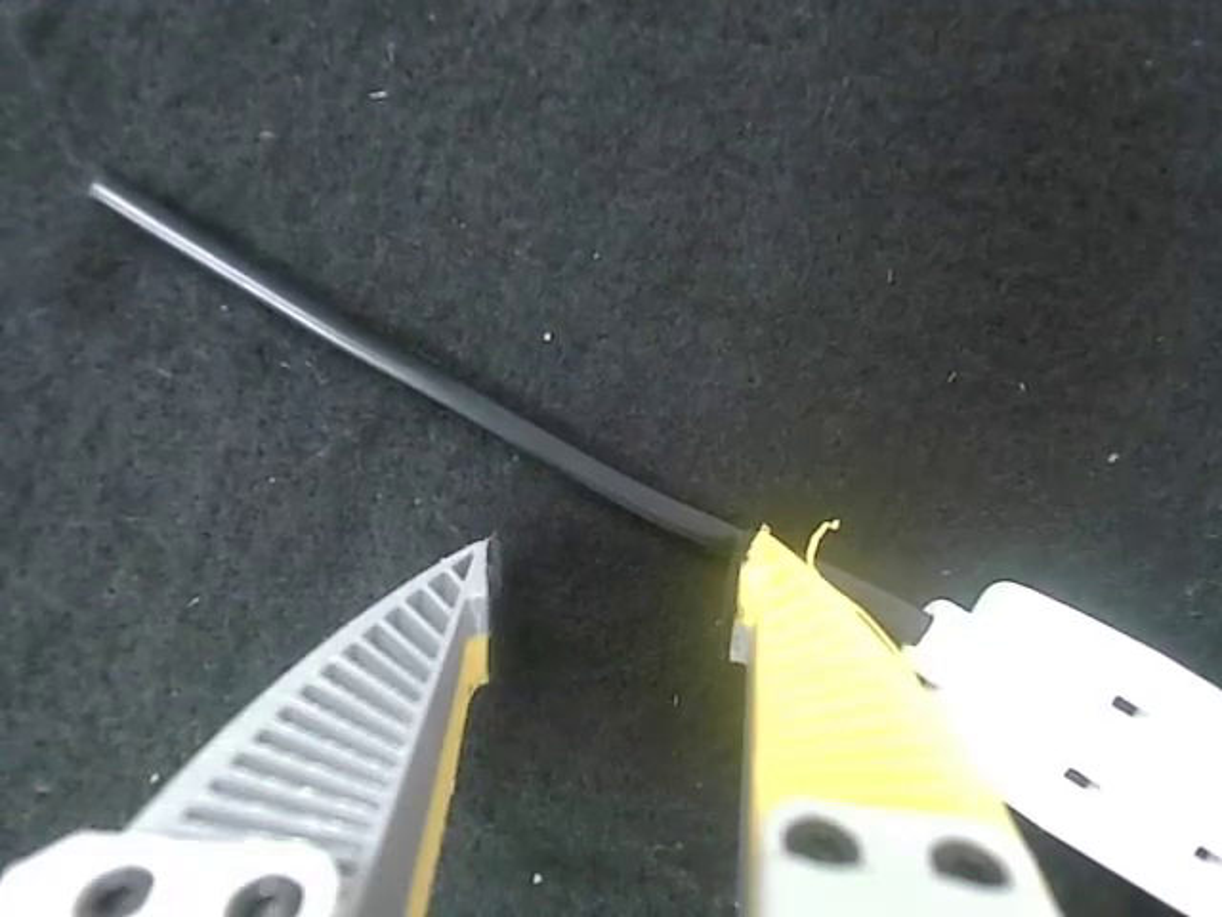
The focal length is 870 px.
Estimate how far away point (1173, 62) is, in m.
0.13
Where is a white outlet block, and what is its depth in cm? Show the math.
Location: (1089, 734)
Opposite edges: (1035, 824), (1144, 645)
Apparent span = √((1144 - 1035)² + (824 - 645)²) = 210 px
Real span ≈ 2.9 cm
Distance = focal length × real span / apparent span = 870 × 2.9 / 210 = 12.0 cm
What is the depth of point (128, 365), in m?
0.12
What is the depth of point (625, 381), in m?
0.13
